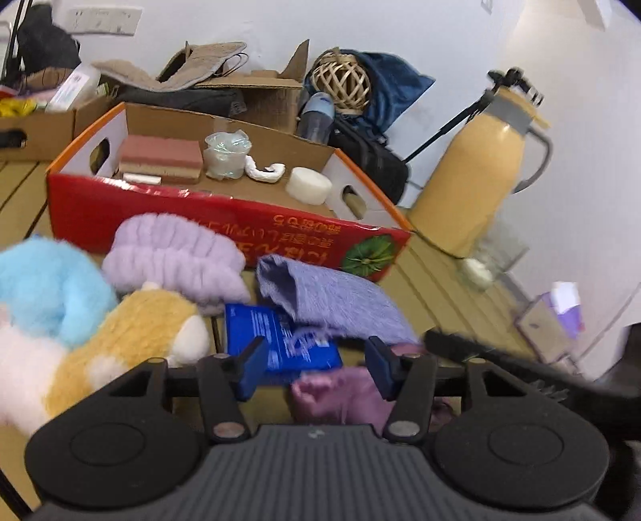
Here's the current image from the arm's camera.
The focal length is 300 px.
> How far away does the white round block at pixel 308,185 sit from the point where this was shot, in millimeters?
377 mm
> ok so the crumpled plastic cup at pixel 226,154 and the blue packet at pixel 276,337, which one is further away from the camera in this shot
the crumpled plastic cup
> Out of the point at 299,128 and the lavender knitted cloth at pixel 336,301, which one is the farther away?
the point at 299,128
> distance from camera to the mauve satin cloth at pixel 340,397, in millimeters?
147 mm
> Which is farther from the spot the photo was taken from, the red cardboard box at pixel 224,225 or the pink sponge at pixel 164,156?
the pink sponge
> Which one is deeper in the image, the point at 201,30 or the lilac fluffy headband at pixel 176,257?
the point at 201,30
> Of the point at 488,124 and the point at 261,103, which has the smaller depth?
the point at 488,124
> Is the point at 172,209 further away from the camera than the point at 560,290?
no
